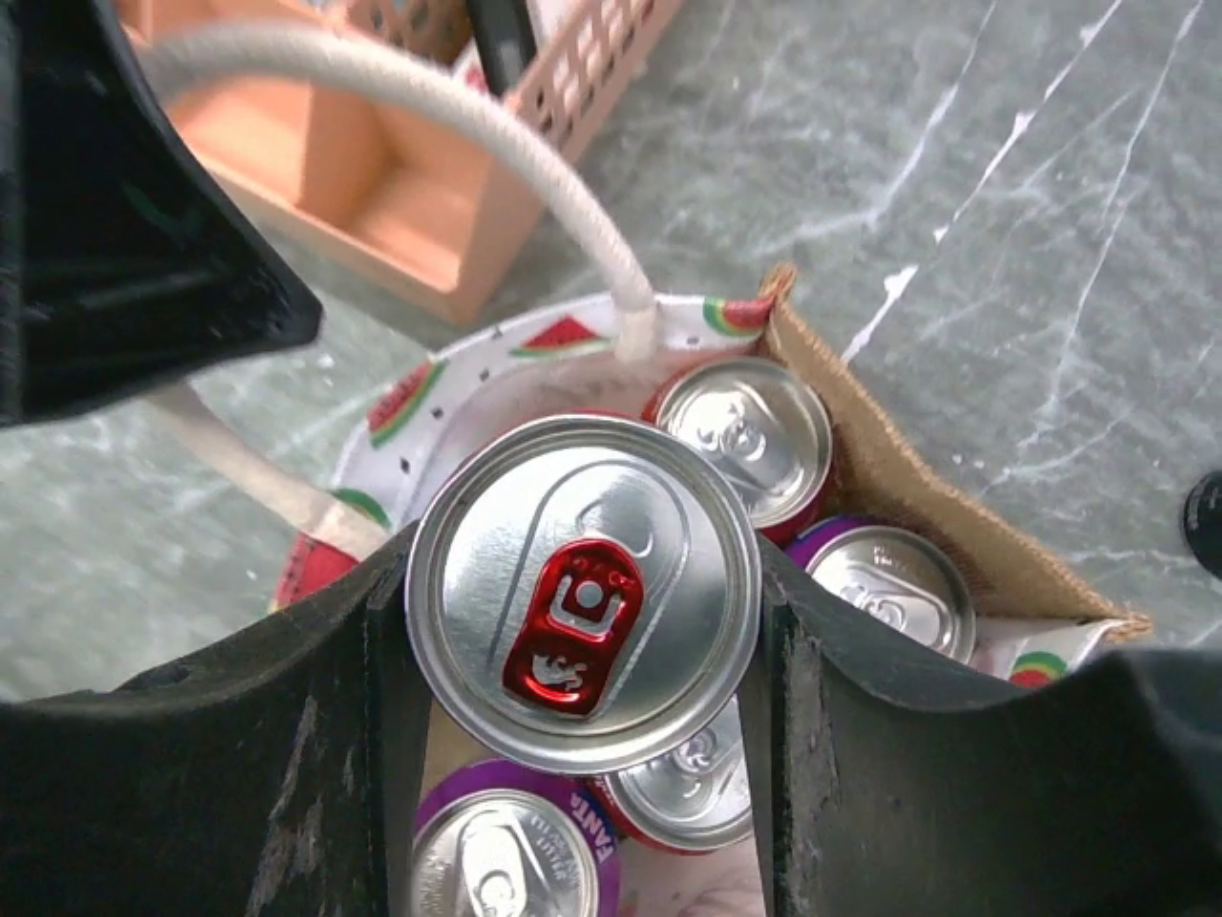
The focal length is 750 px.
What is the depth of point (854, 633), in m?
0.092
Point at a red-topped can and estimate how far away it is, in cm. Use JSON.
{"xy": [745, 411], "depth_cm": 23.1}
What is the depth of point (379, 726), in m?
0.093
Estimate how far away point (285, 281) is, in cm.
18.1
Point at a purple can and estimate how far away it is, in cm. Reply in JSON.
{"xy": [510, 839], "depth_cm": 20.3}
